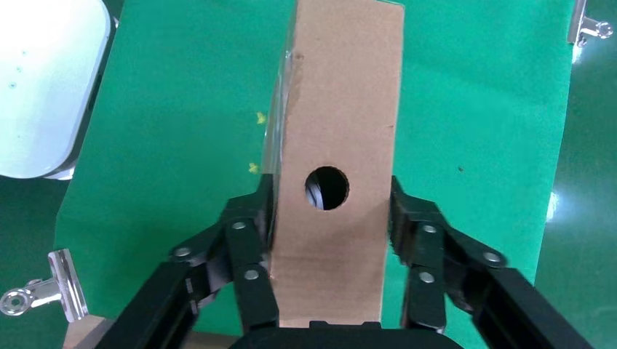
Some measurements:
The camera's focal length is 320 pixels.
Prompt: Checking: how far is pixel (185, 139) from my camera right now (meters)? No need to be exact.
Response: 0.37 m or so.

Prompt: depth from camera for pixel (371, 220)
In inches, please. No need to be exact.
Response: Looks like 5 in.

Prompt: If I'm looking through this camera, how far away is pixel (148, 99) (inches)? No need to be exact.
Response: Around 14 in.

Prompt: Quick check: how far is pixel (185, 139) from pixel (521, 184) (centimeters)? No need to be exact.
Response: About 43 cm, straight-line.

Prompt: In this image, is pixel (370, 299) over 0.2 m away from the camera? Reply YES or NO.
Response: NO

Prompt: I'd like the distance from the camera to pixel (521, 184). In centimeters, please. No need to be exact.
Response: About 42 cm.

